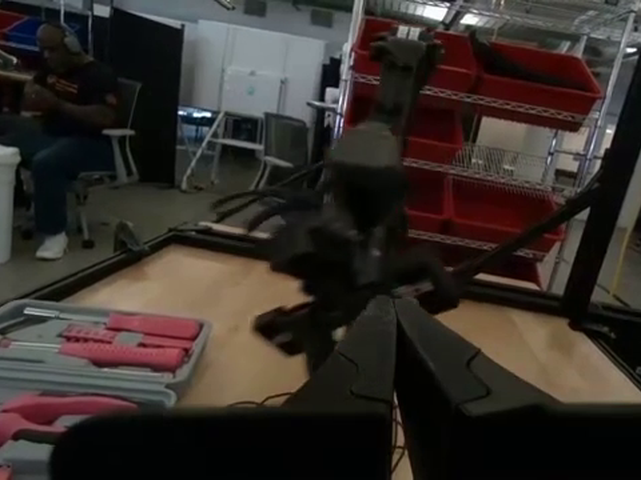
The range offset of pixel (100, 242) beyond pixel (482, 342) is eight feet.
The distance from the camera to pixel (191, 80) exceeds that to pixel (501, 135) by six feet.
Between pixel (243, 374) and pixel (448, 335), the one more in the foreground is pixel (448, 335).
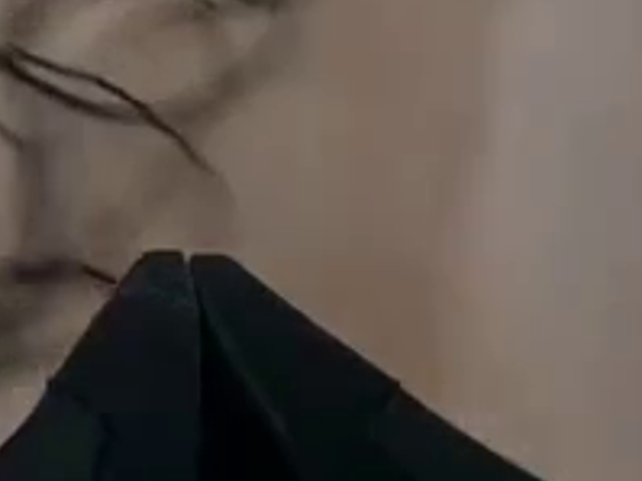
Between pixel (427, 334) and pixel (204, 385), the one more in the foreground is pixel (204, 385).
